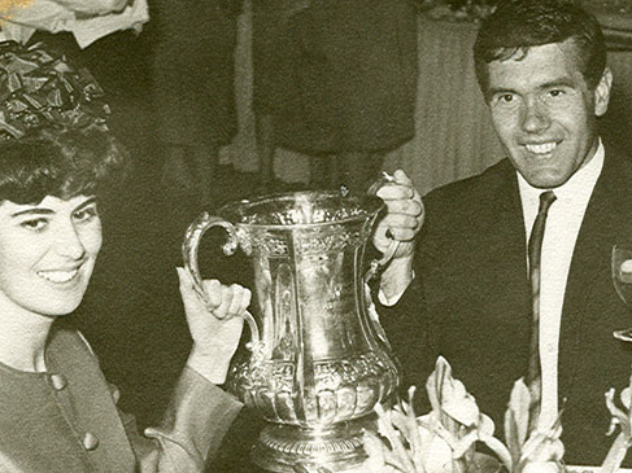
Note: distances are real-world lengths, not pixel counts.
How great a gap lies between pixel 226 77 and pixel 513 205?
2878 millimetres

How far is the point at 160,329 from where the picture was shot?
3259 mm

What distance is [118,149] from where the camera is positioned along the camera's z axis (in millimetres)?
1359

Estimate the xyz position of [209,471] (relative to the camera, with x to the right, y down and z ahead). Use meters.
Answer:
(-0.14, 0.31, 1.53)

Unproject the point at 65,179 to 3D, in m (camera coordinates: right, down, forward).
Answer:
(-0.27, -0.06, 1.28)

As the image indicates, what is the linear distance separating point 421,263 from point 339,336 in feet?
2.17

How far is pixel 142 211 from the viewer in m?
4.21

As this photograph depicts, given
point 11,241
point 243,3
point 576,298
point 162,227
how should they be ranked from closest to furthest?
point 11,241, point 576,298, point 162,227, point 243,3

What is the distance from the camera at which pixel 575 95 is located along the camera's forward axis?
1848 millimetres

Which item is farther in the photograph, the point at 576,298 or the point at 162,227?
the point at 162,227

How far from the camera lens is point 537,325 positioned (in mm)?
1791

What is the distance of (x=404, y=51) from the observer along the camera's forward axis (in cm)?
420

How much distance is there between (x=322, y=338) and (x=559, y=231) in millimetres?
720

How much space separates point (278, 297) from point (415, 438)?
0.52 meters

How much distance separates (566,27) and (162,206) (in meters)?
2.68

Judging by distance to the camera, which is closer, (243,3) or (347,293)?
(347,293)

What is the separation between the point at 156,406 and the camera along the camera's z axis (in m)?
2.85

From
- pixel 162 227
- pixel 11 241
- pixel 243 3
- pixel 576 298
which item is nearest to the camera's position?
pixel 11 241

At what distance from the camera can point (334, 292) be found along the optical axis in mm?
1319

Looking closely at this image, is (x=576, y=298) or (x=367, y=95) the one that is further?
(x=367, y=95)

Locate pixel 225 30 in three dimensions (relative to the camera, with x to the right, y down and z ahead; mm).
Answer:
(-348, -791, 4486)

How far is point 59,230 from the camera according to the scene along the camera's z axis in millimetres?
1298

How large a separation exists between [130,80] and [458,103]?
131cm
